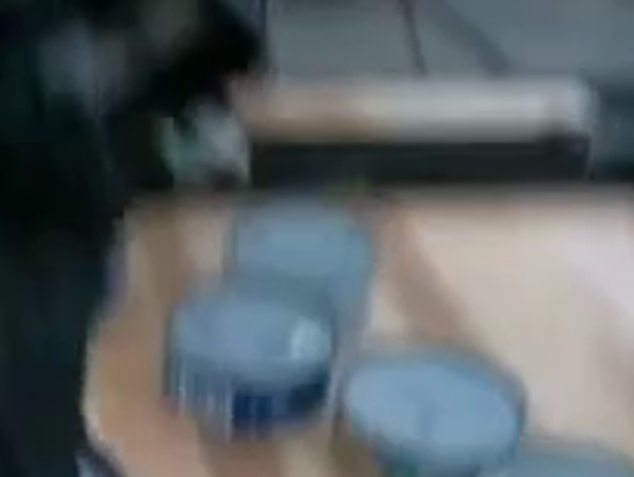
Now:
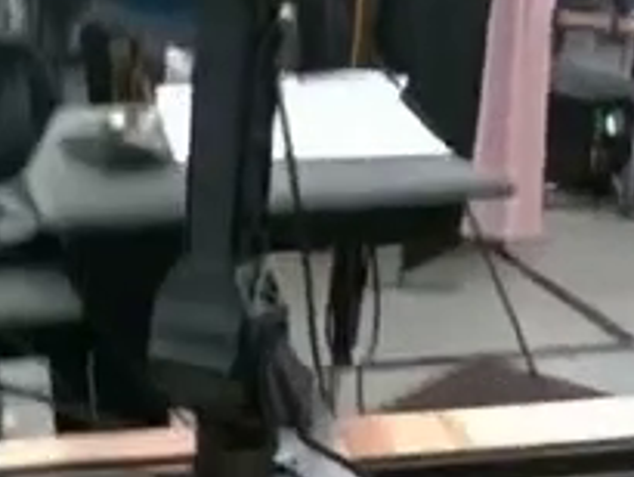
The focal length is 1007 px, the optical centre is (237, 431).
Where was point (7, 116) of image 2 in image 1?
moved
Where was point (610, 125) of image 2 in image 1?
out of view
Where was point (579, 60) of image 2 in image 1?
out of view
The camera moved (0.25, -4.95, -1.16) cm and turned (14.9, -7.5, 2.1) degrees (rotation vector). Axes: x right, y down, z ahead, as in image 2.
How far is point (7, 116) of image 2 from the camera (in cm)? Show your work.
Same point in image 1: it moved, so can't triangulate
Estimated depth ≈ 36.5 cm
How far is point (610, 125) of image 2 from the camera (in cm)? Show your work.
Same point in image 1: out of view, so can't triangulate
Estimated depth ≈ 486.4 cm
